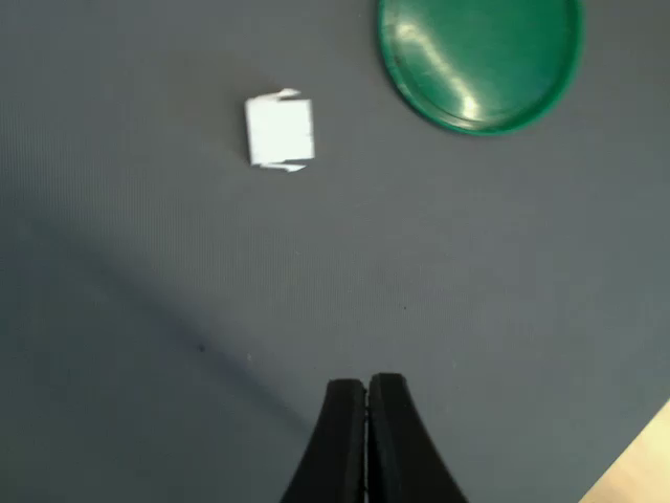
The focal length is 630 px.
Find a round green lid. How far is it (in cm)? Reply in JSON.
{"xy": [481, 59], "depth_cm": 26.7}
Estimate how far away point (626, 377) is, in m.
0.301
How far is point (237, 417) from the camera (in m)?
0.266
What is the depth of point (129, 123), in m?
0.244
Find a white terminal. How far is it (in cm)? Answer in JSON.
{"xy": [278, 133], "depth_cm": 24.4}
